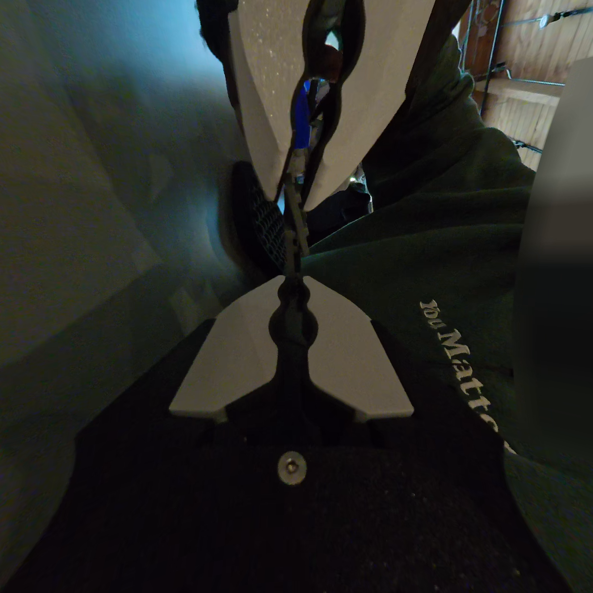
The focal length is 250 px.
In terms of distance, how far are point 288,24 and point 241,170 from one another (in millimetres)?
218

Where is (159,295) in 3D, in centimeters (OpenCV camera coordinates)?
(-8.2, -0.1, 14.9)

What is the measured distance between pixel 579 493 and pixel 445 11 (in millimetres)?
231

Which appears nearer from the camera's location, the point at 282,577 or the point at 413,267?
the point at 282,577

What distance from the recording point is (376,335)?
8.8 cm

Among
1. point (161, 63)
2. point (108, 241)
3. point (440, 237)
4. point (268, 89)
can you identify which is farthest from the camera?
point (440, 237)

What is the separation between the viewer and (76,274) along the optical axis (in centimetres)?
10.5

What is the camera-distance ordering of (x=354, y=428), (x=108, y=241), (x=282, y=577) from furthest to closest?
(x=108, y=241) → (x=354, y=428) → (x=282, y=577)

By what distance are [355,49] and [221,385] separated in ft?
0.39

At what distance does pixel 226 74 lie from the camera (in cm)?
9.0

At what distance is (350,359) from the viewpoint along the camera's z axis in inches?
3.09

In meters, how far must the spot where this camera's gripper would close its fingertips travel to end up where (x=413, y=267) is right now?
0.15

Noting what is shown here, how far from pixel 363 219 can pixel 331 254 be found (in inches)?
2.98

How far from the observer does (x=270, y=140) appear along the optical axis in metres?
0.09

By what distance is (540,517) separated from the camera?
13.2 centimetres

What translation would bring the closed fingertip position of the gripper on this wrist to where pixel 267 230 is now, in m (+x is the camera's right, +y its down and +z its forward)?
(-0.035, -0.074, 0.167)

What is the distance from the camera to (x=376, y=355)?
0.08 m

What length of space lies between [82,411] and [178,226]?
12.1cm

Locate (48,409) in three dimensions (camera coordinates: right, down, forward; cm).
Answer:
(-8.9, 4.0, 8.9)

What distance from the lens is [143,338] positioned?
0.13 m

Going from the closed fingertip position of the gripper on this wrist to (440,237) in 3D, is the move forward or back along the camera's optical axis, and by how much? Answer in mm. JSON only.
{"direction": "forward", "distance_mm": 97}

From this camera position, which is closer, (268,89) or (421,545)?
(421,545)

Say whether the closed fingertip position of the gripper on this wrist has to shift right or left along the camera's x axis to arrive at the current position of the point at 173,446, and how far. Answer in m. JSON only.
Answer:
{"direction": "left", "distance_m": 0.026}

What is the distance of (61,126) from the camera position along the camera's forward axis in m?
0.11

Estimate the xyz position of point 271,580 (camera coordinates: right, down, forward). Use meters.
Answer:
(-0.004, 0.042, 0.037)

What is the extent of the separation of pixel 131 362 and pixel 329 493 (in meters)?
0.12

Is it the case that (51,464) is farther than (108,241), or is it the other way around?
(108,241)
